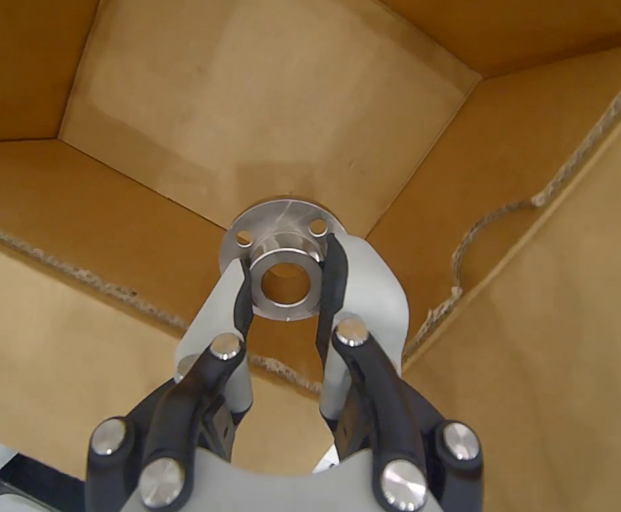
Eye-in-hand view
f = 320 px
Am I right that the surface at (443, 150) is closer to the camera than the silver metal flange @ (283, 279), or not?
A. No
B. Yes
A
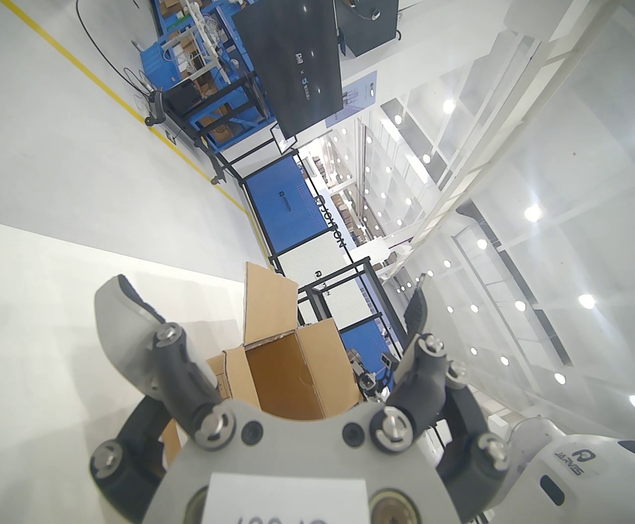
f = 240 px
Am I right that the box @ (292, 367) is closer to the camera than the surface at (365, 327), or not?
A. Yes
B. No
A
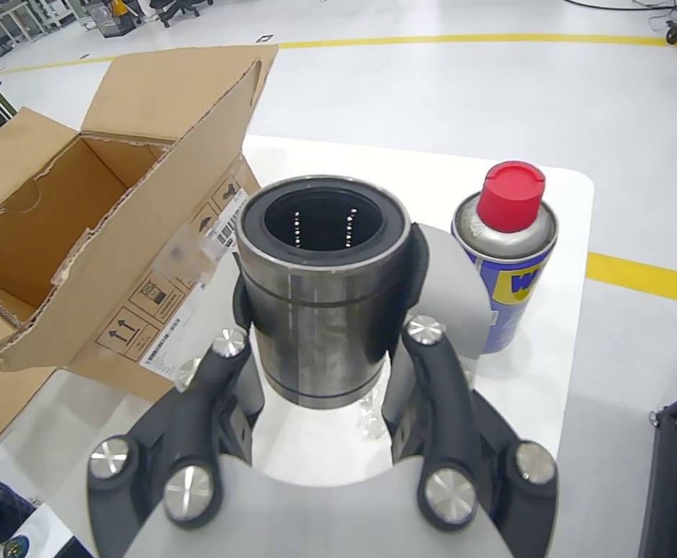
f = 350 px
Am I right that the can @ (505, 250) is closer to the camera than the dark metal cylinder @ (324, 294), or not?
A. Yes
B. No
B
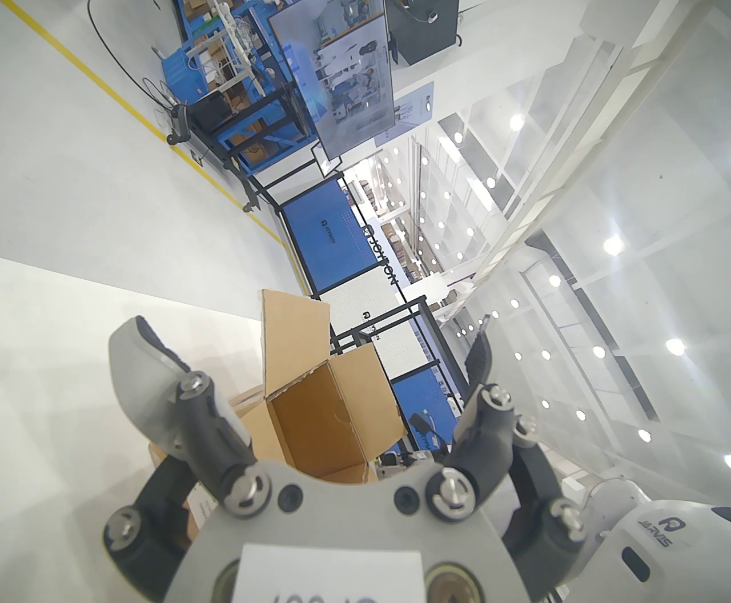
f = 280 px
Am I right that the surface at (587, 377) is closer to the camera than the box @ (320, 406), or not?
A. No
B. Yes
A
